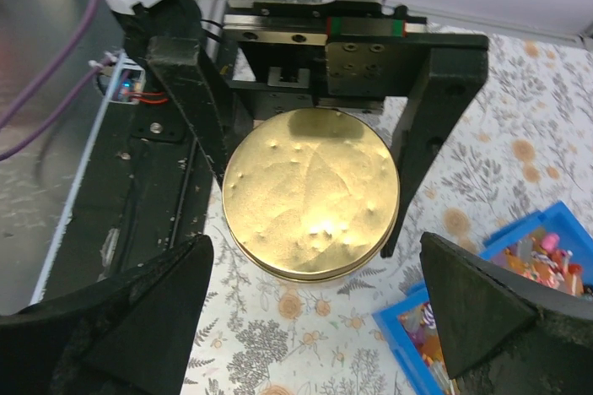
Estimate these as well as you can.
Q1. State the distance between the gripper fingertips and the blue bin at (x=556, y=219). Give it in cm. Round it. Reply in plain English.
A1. The straight-line distance between the gripper tips and the blue bin at (x=556, y=219) is 38 centimeters.

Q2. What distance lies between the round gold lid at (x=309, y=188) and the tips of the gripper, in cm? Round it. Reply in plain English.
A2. Right now, the round gold lid at (x=309, y=188) is 3 centimeters from the gripper tips.

